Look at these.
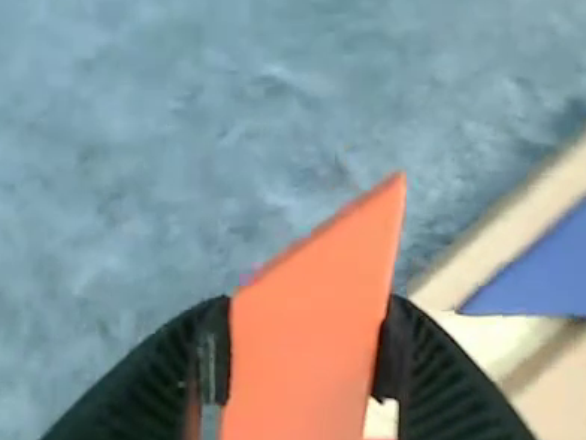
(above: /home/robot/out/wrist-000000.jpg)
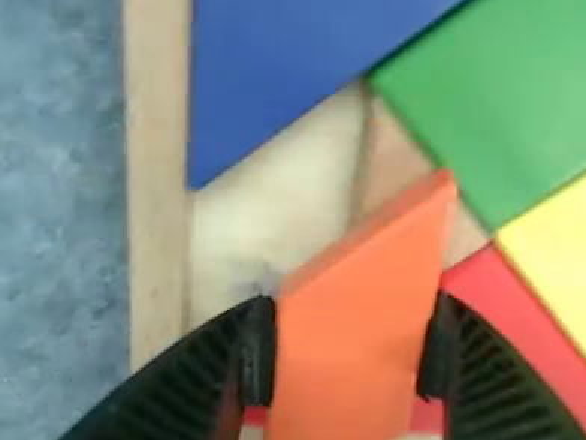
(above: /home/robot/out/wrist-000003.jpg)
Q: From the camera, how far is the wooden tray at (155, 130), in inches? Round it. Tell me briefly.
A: I'd estimate 4 inches.
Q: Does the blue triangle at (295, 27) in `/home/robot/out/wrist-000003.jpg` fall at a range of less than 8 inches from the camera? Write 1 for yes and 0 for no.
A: 1
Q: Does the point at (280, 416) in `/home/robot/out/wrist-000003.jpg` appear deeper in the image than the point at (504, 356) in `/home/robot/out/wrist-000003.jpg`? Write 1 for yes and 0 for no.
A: 1
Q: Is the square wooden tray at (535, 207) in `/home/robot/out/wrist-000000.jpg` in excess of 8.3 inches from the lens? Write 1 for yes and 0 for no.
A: 0
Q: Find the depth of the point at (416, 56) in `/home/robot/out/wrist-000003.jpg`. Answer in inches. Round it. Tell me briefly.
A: Its depth is about 4 inches.
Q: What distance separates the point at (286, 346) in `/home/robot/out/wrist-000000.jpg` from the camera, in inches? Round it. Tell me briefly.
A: Roughly 5 inches.
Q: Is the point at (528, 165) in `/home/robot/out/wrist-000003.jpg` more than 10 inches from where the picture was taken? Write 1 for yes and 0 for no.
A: 0
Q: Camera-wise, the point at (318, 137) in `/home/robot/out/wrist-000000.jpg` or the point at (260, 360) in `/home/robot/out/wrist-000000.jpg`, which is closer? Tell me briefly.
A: the point at (260, 360) in `/home/robot/out/wrist-000000.jpg`
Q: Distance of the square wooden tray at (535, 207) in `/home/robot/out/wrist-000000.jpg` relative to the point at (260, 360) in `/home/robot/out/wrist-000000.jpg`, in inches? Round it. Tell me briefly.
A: Best guess: 3 inches.
